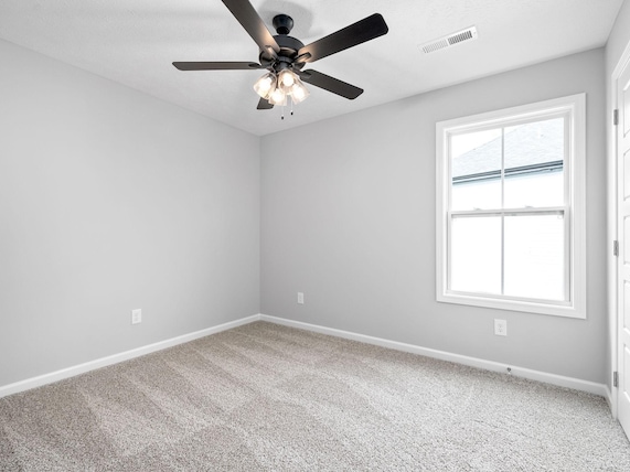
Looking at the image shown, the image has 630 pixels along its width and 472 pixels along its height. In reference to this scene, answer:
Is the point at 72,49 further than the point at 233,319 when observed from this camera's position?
No

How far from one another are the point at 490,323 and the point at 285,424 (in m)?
1.89

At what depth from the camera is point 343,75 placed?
9.18ft

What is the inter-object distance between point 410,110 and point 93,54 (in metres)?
2.70

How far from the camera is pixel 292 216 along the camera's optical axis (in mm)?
4086

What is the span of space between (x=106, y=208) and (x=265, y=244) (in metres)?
1.94

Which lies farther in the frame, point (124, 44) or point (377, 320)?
point (377, 320)

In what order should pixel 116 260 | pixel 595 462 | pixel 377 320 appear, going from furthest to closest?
pixel 377 320, pixel 116 260, pixel 595 462

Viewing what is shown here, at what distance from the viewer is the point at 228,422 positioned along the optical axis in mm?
2000

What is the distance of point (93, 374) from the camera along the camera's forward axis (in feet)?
8.69

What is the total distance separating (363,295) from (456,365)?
1073 millimetres

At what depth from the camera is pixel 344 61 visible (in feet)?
8.40

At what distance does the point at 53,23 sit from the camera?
2.10m

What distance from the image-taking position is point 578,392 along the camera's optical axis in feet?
7.94

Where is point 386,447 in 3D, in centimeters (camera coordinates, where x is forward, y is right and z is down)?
(179, 39, 114)

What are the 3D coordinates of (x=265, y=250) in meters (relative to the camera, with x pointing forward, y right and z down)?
(4.36, -0.66, 0.20)

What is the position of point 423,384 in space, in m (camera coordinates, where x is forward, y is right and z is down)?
(2.55, 0.83, 1.14)

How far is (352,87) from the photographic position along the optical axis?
2.15 meters

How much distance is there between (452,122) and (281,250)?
2.38 metres

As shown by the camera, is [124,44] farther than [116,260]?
No

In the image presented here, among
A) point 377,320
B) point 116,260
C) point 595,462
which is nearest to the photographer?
point 595,462

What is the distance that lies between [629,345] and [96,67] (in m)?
4.10

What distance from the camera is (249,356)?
10.1ft
